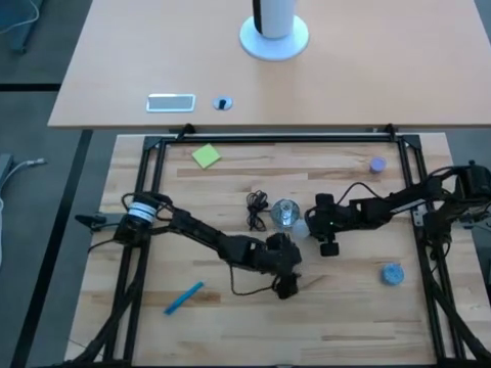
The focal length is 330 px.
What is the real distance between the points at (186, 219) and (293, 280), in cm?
35.8
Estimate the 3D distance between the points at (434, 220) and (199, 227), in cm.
62.5
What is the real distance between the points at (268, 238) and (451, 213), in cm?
49.7
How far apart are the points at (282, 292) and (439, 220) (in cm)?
46.1
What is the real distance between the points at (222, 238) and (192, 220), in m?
0.094
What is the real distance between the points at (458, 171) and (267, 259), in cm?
48.1
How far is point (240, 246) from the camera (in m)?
0.806
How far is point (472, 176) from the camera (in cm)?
68.1
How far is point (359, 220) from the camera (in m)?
0.880
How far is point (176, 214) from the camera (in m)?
0.703
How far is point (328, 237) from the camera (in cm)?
97.1
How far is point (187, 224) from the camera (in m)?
0.709
